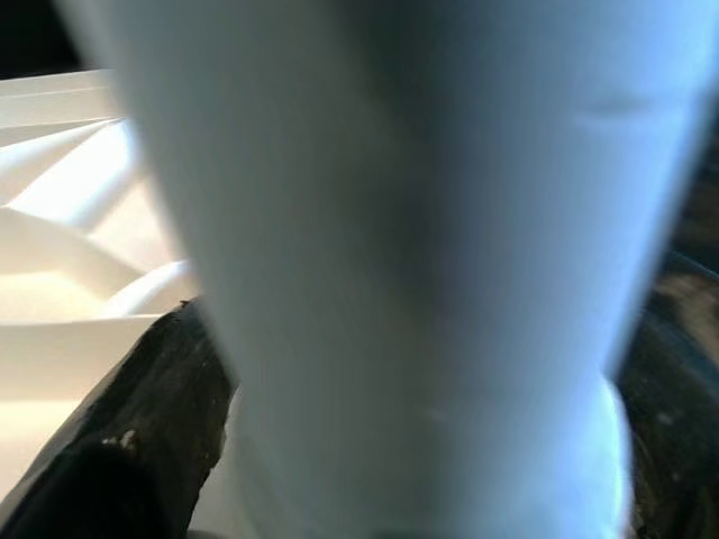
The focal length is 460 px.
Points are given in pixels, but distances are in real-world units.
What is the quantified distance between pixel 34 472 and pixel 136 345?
19 millimetres

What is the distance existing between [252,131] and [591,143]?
0.049 metres

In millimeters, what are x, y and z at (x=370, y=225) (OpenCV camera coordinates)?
(1, -5, 56)

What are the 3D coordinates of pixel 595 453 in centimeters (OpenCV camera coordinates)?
(3.3, 2.6, 6.2)

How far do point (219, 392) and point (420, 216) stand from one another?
42 mm

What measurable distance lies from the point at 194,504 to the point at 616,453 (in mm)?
60

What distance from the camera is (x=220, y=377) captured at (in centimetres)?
7.0

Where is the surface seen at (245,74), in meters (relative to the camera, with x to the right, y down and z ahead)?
(-0.016, -0.027, 0.063)

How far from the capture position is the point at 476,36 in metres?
0.051

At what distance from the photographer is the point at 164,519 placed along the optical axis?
62mm

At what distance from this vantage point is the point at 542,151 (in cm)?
5.8

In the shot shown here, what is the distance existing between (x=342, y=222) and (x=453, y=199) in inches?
0.55

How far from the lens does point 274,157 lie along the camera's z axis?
6.1 cm

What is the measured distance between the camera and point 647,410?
0.060m

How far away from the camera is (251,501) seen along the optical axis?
0.228 feet

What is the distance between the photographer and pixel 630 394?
6.2cm

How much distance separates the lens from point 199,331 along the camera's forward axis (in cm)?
6.7
